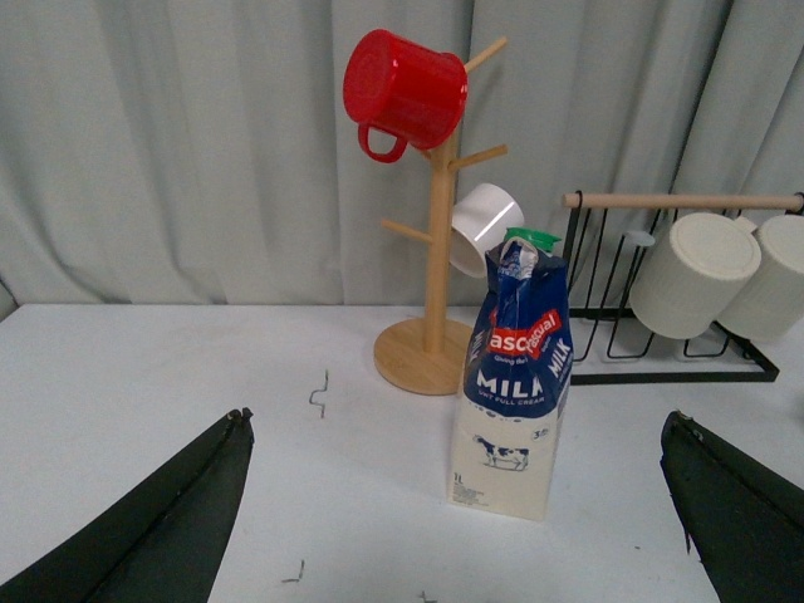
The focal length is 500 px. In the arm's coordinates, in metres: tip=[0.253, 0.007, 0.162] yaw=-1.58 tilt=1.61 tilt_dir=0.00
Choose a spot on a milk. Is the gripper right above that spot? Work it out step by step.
Milk: pixel (513, 376)
Going straight down, the gripper lands: below the picture
Error right in the picture ~ 0.061 m
Error up in the picture ~ 0.167 m
Picture right, in the arm's axes = (cos(yaw), sin(yaw)) = (cos(-1.58), sin(-1.58)) = (-0.009, -1.000)
Picture up, in the arm's axes = (-sin(yaw), cos(yaw)) = (1.000, -0.009)
Move = error right * picture right + error up * picture up = 0.061 * (-0.009, -1.000) + 0.167 * (1.000, -0.009) = (0.166, -0.063) m
Goal = tip + move = (0.253, 0.007) + (0.166, -0.063) = (0.419, -0.056) m
Distance to move = sqrt(0.166**2 + (-0.063)**2) = 0.178 m
Lined up (within 0.02 m)? 0.178 >= 0.02, so no
